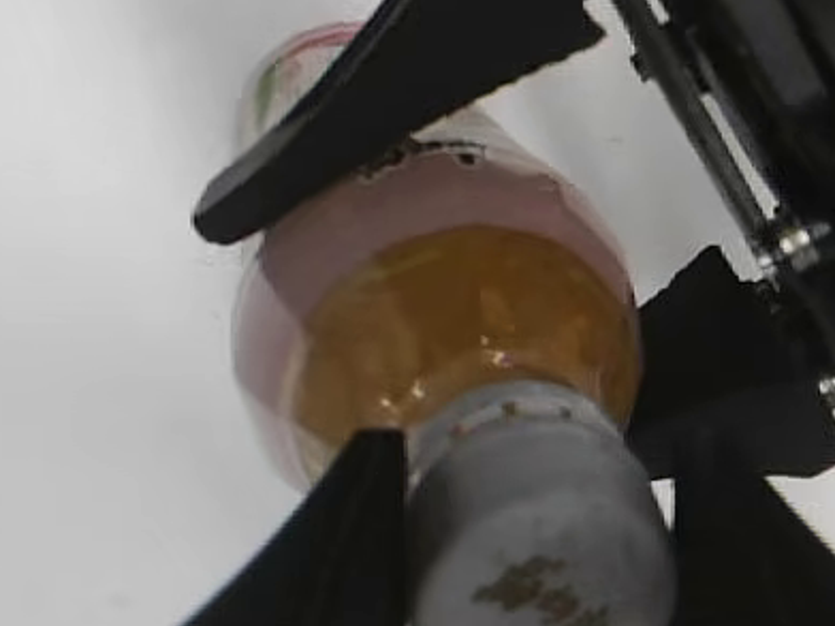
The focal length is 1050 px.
### If this photo were placed immediately to the right of another photo, would the white cap at column 543, row 573 be closer to the join than to this photo's outer edge?
no

### If you index the photo as a matrix with rows counted from the top, does the bottle at column 432, row 306 sit in an earlier row than the white cap at column 543, row 573?
yes

### Does dragging the white cap at column 543, row 573 leftward take it away from the middle of the image?
no

### If the photo is trimmed a little at a time from the top, which of the white cap at column 543, row 573 or the bottle at column 432, row 306 gets cut off first?
the bottle

